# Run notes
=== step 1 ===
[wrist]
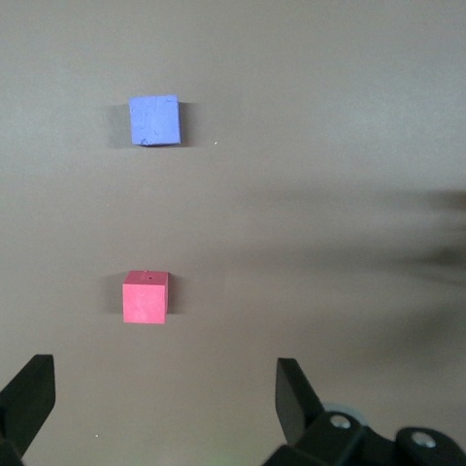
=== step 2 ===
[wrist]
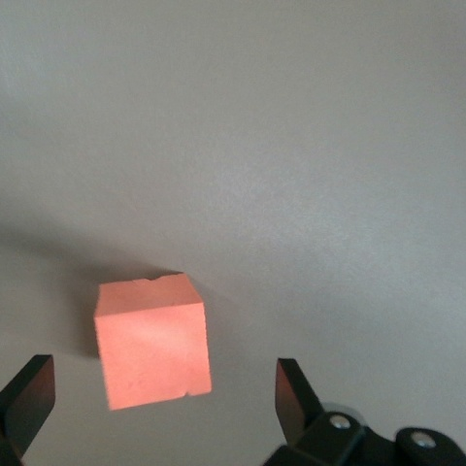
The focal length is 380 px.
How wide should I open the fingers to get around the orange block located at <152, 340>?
It's about 6.1cm across.
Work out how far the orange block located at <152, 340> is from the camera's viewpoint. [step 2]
I'd estimate 21.1cm.
